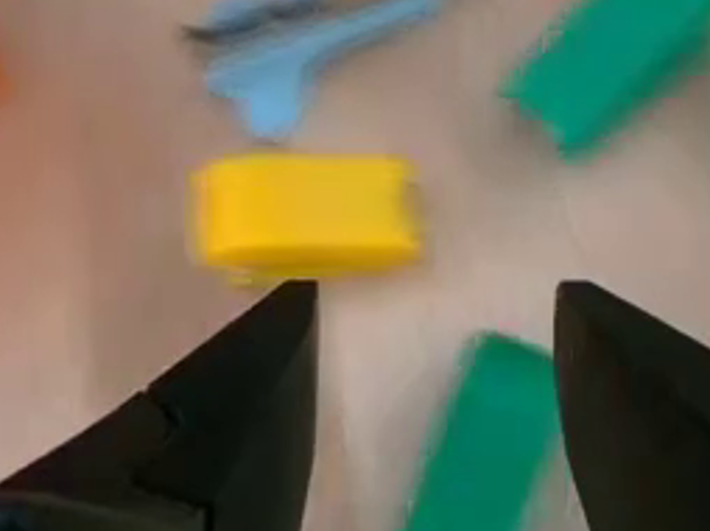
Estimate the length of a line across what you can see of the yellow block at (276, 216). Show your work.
Physical span: about 3.7 cm
Endpoints: (197, 216), (412, 216)
Apparent span = 412 - 197 = 215 px
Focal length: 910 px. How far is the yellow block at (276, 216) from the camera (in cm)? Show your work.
Distance = focal length * physical span / apparent span = 910 * 3.7 / 215 = 15.7 cm
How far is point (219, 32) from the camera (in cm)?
17.9
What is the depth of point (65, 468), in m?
0.061
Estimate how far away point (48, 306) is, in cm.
18.3
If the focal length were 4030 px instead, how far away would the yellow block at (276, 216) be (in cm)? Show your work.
Distance = focal length * physical span / apparent span = 4030 * 3.7 / 215 = 69.4 cm
